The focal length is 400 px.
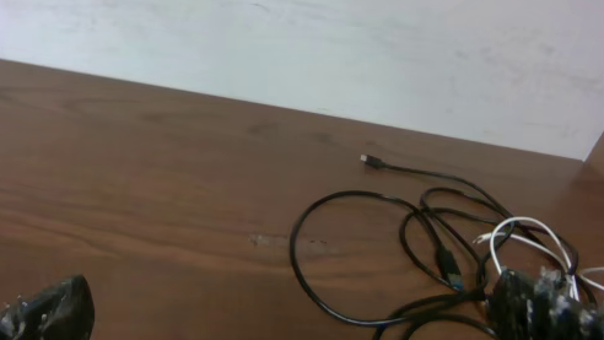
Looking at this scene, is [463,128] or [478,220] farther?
[463,128]

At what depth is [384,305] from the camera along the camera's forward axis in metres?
0.325

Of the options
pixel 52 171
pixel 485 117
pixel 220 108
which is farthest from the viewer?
pixel 485 117

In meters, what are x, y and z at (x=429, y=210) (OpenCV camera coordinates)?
(0.142, 0.046, 0.455)

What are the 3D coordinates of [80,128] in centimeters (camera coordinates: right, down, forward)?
(-25.5, -4.8, 44.5)

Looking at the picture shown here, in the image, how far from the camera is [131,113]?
1.646 feet

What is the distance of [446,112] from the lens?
0.639 meters

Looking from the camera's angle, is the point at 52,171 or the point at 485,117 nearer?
the point at 52,171

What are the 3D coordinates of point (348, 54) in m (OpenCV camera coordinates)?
(0.066, -0.168, 0.582)

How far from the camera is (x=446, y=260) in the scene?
38.2cm

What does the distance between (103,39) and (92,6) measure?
0.045m

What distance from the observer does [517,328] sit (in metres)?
0.088

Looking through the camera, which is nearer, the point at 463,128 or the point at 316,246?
the point at 316,246

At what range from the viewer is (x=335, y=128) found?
0.593m

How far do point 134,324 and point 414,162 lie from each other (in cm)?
41.0

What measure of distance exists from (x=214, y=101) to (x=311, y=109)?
150 millimetres

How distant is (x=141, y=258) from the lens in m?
0.310

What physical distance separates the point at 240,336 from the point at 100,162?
0.797 ft

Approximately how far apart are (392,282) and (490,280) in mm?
102

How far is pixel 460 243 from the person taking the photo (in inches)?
16.45

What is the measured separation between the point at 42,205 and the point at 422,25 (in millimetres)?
516

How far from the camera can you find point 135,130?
1.530ft

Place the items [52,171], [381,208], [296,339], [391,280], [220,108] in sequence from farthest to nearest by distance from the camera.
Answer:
[220,108], [381,208], [52,171], [391,280], [296,339]
